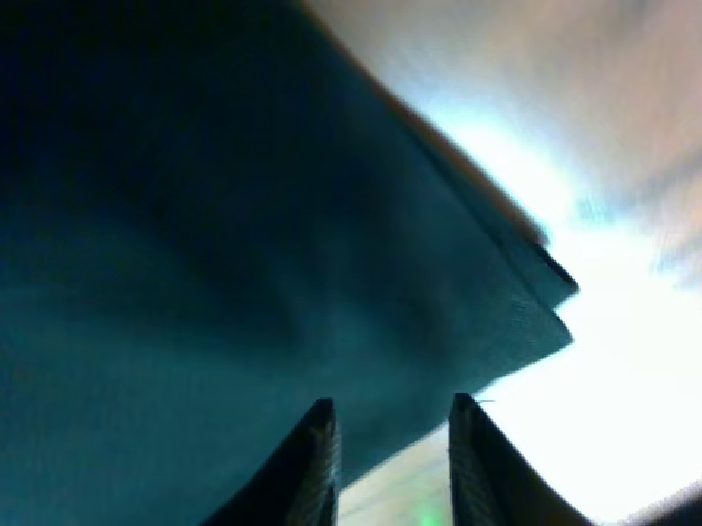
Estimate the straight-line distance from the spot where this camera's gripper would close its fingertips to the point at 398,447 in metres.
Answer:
0.05

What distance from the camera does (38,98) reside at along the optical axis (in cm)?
7.9

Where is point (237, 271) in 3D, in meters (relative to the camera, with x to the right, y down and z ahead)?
(-0.023, 0.002, 0.101)

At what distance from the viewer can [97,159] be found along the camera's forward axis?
85 millimetres

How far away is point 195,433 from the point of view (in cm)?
12.9

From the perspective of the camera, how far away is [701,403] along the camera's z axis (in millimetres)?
152

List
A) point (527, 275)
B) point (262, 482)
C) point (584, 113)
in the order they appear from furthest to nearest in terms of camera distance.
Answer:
point (527, 275) > point (584, 113) > point (262, 482)

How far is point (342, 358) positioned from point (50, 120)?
0.08m

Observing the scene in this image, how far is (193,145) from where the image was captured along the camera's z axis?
0.09 m

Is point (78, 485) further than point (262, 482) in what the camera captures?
Yes

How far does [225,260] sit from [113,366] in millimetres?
39

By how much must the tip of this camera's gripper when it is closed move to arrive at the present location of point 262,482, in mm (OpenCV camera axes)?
(-19, -6, -31)

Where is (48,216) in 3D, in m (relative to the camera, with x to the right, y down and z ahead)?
(-0.055, -0.008, 0.091)

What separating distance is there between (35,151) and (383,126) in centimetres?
5.9

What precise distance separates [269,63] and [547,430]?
13.8 centimetres

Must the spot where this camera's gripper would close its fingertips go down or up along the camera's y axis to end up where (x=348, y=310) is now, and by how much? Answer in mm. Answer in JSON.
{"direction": "up", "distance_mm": 23}

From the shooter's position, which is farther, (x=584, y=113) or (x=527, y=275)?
(x=527, y=275)

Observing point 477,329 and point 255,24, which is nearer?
point 255,24

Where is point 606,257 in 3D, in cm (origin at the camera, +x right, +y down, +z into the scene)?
(6.3, -0.1, 11.1)

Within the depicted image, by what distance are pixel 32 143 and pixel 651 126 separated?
0.378 ft

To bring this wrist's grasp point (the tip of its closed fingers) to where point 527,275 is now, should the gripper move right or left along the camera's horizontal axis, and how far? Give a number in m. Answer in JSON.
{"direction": "right", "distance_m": 0.034}

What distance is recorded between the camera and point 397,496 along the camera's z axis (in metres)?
0.16

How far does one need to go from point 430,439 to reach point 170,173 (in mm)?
106

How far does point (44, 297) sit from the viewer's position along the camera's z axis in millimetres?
100

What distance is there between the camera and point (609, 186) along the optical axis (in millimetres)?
99

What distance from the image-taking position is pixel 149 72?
7.8cm

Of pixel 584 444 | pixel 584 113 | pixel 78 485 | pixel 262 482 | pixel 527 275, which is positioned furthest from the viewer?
pixel 584 444
